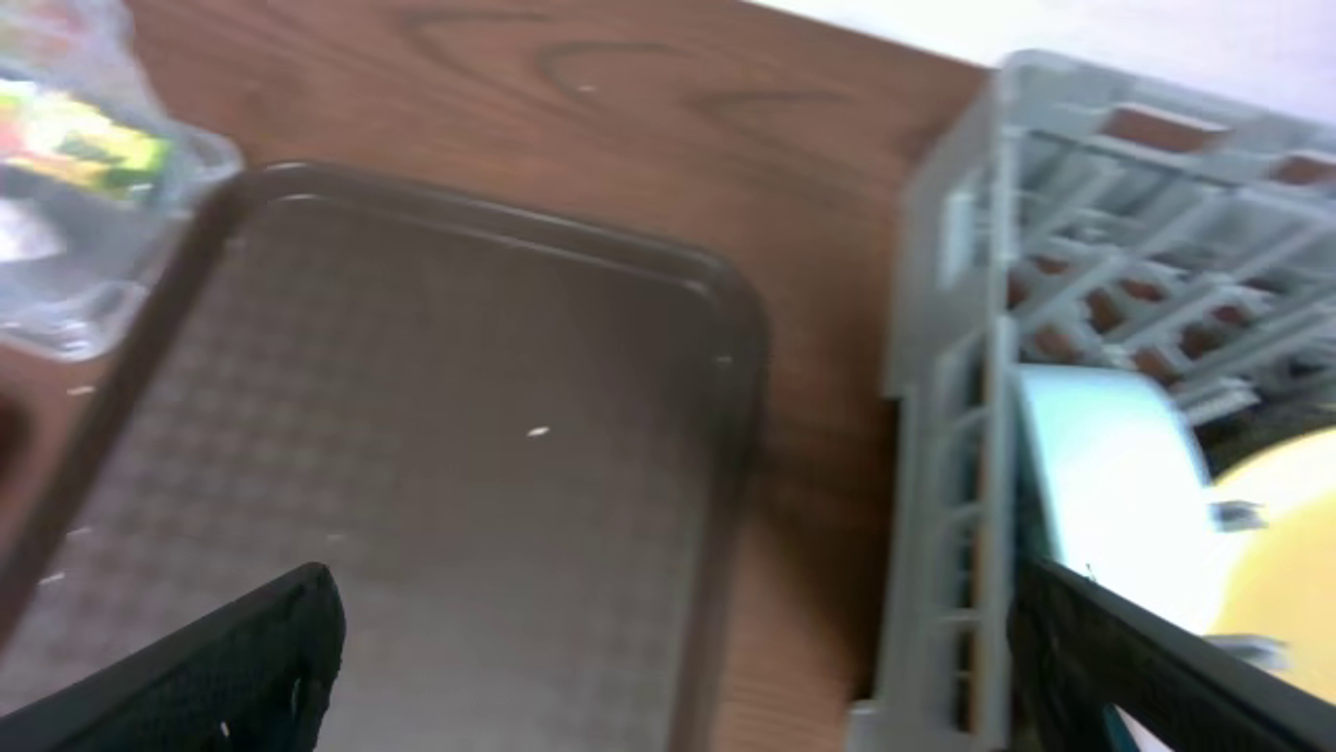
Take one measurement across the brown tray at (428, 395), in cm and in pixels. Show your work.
Physical span ≈ 30.4 cm
Edges: (81, 429), (736, 506)
Apparent span = √((736 - 81)² + (506 - 429)²) = 660 px
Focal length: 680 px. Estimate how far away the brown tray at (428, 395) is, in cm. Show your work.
Distance from the camera = focal length × physical span / apparent span = 680 × 30.4 / 660 = 31.3 cm
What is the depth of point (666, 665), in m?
0.297
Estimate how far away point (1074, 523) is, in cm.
22.6
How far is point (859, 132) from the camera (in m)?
0.435
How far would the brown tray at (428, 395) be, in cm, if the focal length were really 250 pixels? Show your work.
Distance from the camera = focal length × physical span / apparent span = 250 × 30.4 / 660 = 11.5 cm
